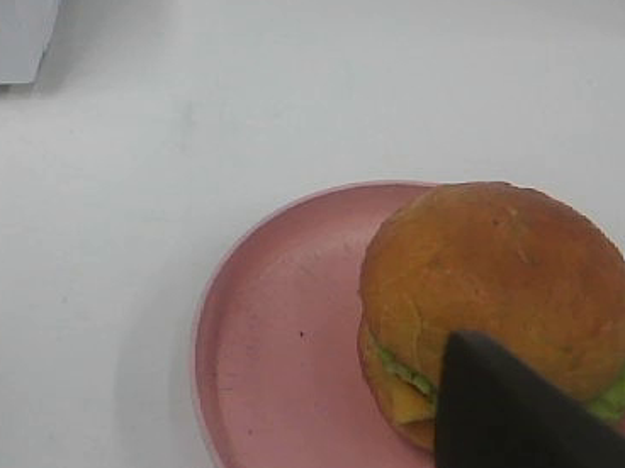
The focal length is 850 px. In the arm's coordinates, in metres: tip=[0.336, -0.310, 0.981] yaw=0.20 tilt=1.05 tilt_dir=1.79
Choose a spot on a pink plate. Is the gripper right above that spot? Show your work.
Pink plate: at (270, 367)
Where the gripper would land: below the picture
Offset right in the picture ≈ 0.022 m
Offset up in the picture ≈ 0.123 m
Picture right, in the arm's axes = (cos(yaw), sin(yaw)) = (cos(0.20), sin(0.20)) = (0.980, 0.199)
Picture up, in the arm's axes = (-sin(yaw), cos(yaw)) = (-0.199, 0.980)
Move = offset right × picture right + offset up × picture up = 0.022 × (0.980, 0.199) + 0.123 × (-0.199, 0.980) = (-0.003, 0.125) m
Target = tip + move = (0.336, -0.310) + (-0.003, 0.125) = (0.333, -0.185) m
Length of the move = √((-0.003)² + 0.125²) = 0.125 m
Lined up (within 0.02 m)? 0.125 ≥ 0.02, so no
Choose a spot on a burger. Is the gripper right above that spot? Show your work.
Burger: at (500, 280)
Where the gripper would land: below the picture
Offset right in the picture ≈ 0.095 m
Offset up in the picture ≈ 0.099 m
Picture right, in the arm's axes = (cos(yaw), sin(yaw)) = (cos(0.20), sin(0.20)) = (0.980, 0.199)
Picture up, in the arm's axes = (-sin(yaw), cos(yaw)) = (-0.199, 0.980)
Move = offset right × picture right + offset up × picture up = 0.095 × (0.980, 0.199) + 0.099 × (-0.199, 0.980) = (0.073, 0.116) m
Target = tip + move = (0.336, -0.310) + (0.073, 0.116) = (0.409, -0.194) m
Length of the move = √(0.073² + 0.116²) = 0.137 m
Lined up (within 0.02 m)? 0.137 ≥ 0.02, so no
